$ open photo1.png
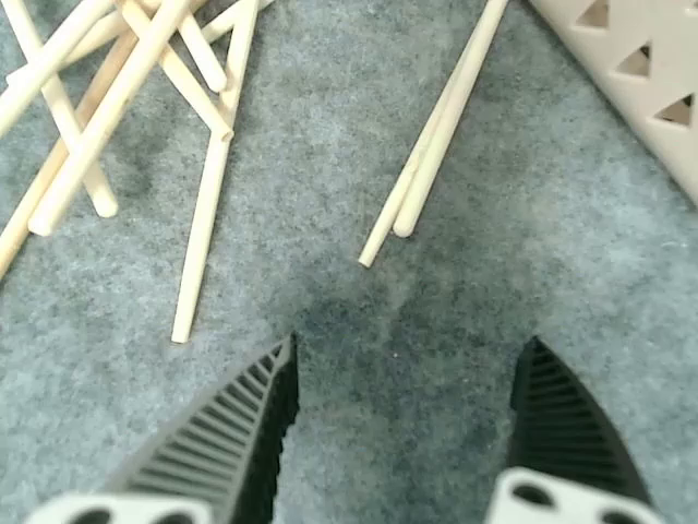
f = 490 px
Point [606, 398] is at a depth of 14.0 centimeters.
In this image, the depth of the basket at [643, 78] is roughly 12.9 centimeters.
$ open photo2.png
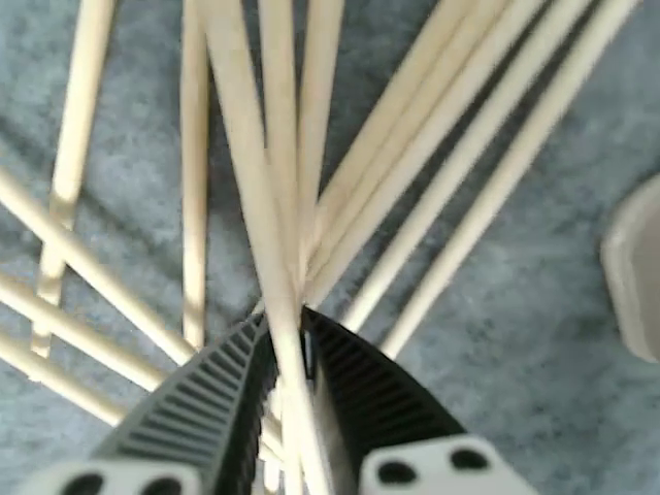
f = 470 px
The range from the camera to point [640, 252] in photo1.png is 14.3 centimeters.
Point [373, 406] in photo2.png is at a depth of 8.8 centimeters.
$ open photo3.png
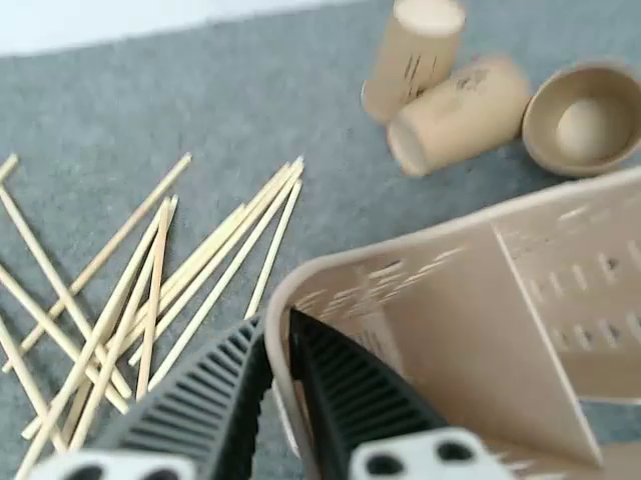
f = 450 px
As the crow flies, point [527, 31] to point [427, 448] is 44.7 centimeters.
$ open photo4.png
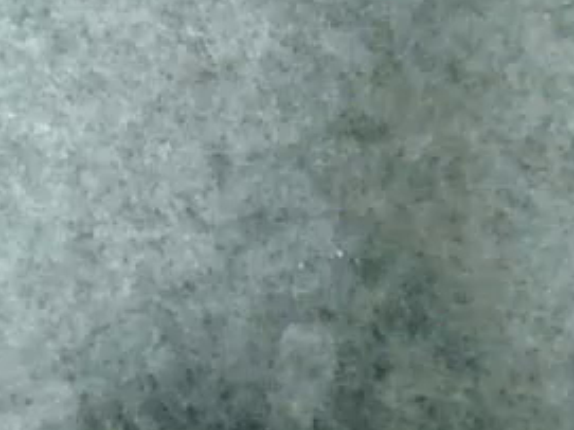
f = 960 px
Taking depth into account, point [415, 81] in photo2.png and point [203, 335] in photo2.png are 9.2 centimeters apart.
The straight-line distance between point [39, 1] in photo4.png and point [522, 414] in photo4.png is 10.5 centimeters.
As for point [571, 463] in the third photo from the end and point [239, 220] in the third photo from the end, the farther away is point [571, 463] in the third photo from the end.
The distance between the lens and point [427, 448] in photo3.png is 7.4 centimeters.
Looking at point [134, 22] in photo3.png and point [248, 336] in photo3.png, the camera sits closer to point [248, 336] in photo3.png.
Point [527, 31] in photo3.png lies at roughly 41.9 centimeters from the camera.
